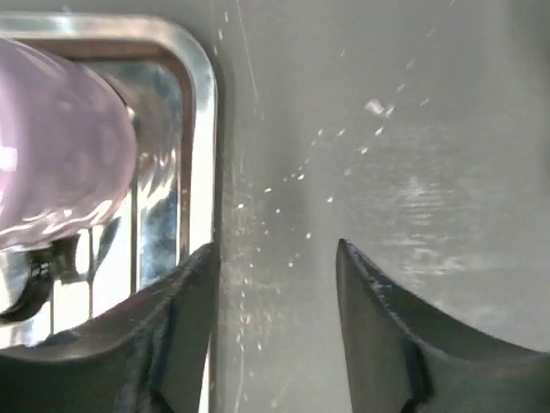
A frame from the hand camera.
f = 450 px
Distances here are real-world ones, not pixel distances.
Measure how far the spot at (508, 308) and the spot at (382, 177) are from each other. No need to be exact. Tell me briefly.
Around 3 in, point to point.

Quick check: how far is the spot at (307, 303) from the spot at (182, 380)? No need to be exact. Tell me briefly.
roughly 5 in

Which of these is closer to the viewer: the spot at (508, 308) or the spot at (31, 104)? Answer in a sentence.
The closer one is the spot at (31, 104).

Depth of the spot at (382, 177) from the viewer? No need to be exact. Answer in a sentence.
That's 8 in.

